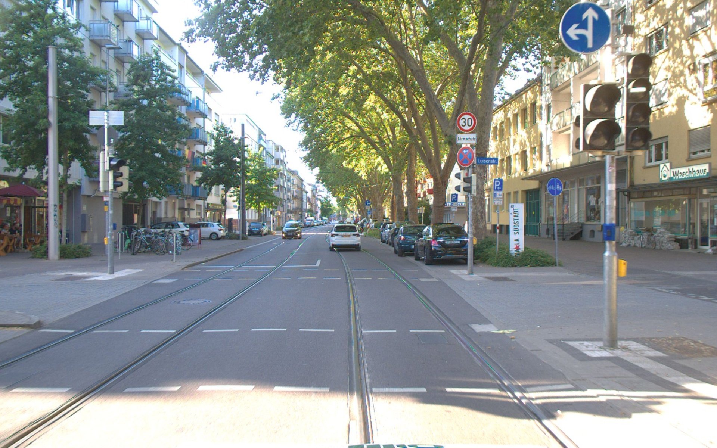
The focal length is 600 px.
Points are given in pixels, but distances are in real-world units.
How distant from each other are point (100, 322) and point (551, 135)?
41499mm

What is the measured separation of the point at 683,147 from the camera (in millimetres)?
28928

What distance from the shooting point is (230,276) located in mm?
17600

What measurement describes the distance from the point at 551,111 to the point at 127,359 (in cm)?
4355

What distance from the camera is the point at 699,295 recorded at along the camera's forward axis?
12713mm

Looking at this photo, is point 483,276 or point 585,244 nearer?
point 483,276

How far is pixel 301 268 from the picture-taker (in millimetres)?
20350

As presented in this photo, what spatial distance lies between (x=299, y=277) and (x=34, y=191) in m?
18.0

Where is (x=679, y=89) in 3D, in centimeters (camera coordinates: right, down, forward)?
(1530, -607, 2929)

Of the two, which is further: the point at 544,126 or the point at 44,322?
the point at 544,126

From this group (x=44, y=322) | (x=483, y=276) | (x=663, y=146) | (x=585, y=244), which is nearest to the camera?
(x=44, y=322)

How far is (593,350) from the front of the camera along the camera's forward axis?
7091mm

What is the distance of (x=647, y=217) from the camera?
33754mm

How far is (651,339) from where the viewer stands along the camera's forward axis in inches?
306

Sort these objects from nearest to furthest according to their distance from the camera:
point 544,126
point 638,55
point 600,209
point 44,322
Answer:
point 638,55, point 44,322, point 600,209, point 544,126

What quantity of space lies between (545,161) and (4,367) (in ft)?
153

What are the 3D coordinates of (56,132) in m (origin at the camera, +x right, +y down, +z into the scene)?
(-11.91, -3.25, 23.30)

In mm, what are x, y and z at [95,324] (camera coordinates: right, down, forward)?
(-4204, 1554, 9405)

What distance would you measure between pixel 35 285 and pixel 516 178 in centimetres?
4779

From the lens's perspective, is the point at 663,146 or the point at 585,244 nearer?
the point at 663,146

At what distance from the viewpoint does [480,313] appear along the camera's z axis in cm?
1022

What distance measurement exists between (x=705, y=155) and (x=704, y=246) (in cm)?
411

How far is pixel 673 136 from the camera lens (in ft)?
97.7
